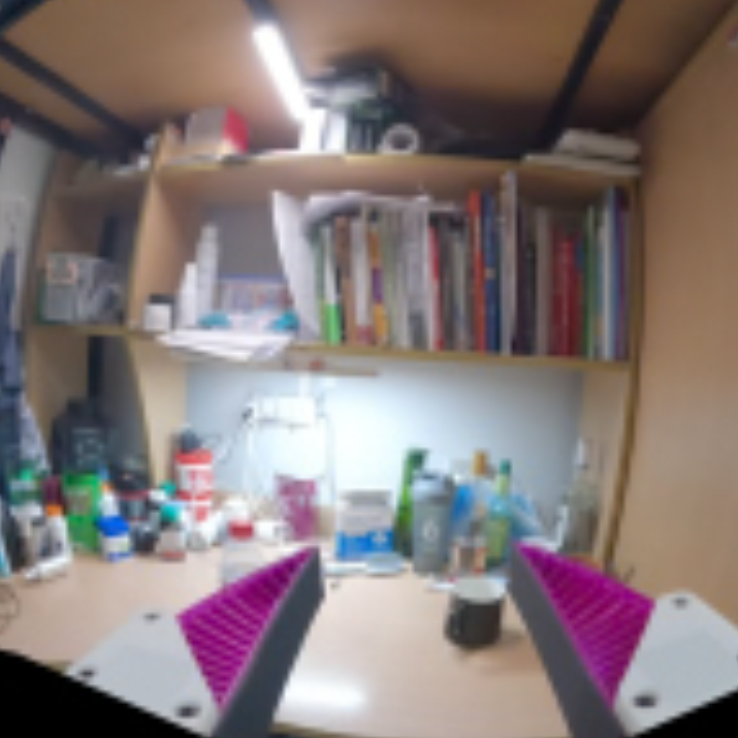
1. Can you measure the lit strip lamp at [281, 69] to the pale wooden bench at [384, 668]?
102.8 cm
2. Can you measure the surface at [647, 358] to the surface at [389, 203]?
56.3 cm
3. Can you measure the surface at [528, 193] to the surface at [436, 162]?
22.5 cm
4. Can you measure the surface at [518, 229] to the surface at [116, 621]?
100.4 cm
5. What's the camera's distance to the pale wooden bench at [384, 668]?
57.6 cm
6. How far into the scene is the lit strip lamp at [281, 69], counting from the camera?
68.7 cm
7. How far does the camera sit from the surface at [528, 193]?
85.7 cm
